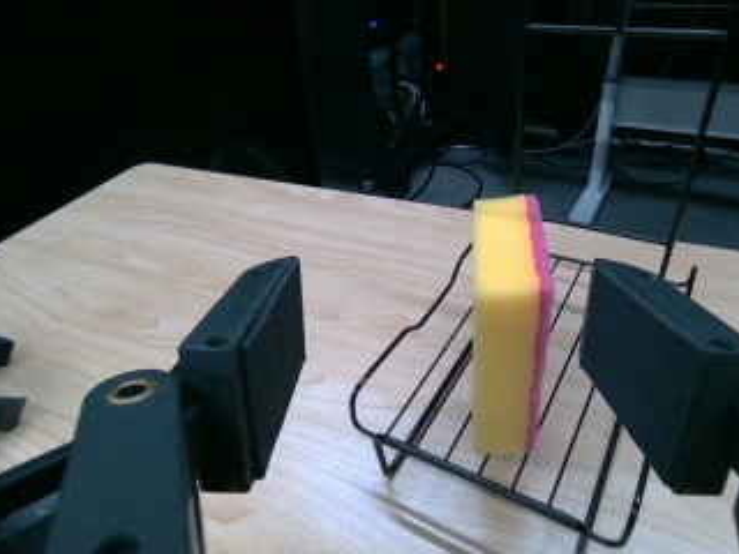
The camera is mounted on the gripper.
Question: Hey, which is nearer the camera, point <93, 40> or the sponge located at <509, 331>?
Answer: sponge located at <509, 331>

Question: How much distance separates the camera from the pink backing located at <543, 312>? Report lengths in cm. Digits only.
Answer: 18.5

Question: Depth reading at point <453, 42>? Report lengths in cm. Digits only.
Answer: 190.1

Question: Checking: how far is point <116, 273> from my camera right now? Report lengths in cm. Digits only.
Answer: 50.4

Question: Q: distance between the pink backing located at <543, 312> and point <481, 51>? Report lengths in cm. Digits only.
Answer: 188.3

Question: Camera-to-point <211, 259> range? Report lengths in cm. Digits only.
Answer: 49.7

